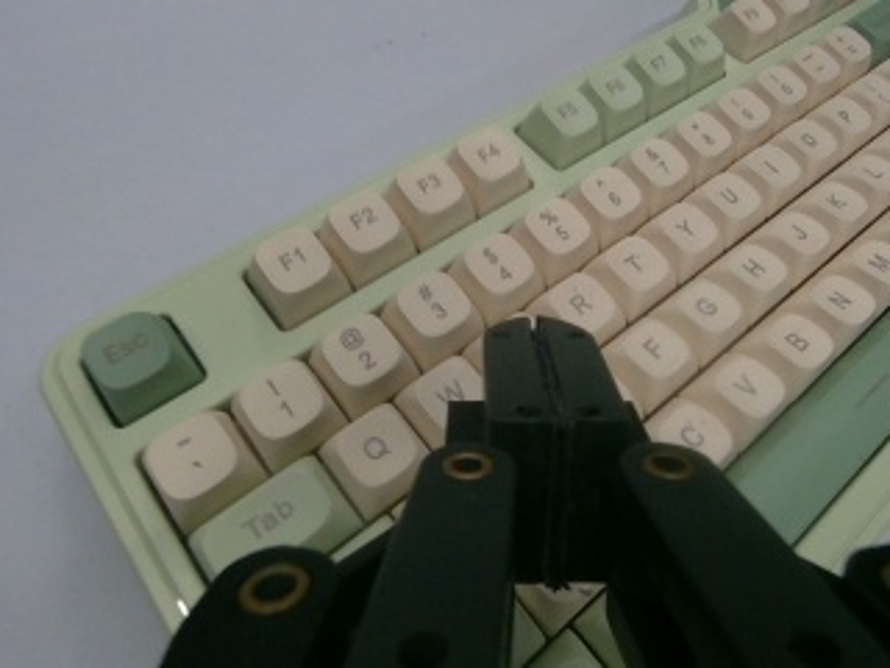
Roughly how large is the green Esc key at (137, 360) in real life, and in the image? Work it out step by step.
Real span: about 1.9 cm
Edges: (113, 320), (161, 401)
Span in the image = sqrt((161 - 113)^2 + (401 - 320)^2) = 94 px
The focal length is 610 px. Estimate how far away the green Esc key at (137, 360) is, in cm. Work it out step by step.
Distance from the camera = focal length * real span / span in the image = 610 * 1.9 / 94 = 12.3 cm
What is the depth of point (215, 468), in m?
0.11
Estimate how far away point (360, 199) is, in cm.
14.3
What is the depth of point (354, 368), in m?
0.12
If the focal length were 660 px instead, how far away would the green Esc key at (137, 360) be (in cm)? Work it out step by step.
Distance from the camera = focal length * real span / span in the image = 660 * 1.9 / 94 = 13.3 cm
